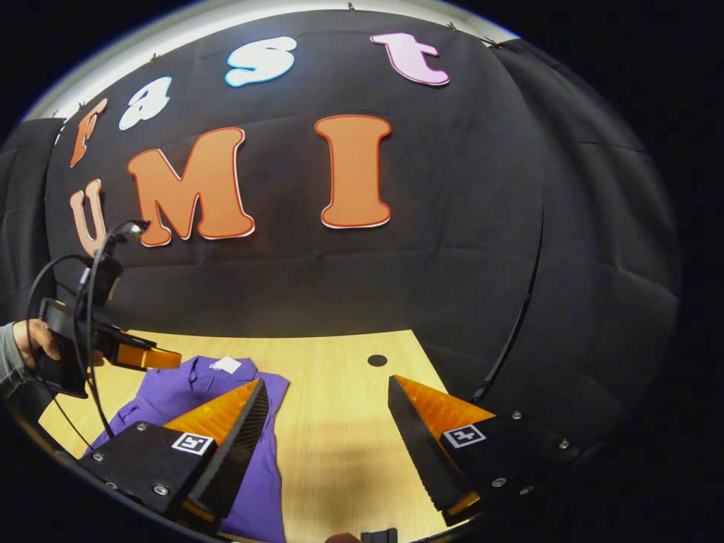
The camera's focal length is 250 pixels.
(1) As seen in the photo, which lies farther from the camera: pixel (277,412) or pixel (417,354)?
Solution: pixel (417,354)
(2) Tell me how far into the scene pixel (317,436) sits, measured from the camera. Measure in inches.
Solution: 14.4 inches
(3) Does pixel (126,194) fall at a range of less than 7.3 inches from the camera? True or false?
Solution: false
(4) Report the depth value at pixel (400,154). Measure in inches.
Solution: 19.6 inches
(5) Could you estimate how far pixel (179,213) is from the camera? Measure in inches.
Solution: 17.8 inches
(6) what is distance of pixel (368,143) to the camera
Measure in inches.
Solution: 18.7 inches
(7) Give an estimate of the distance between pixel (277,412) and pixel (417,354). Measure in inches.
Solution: 16.6 inches
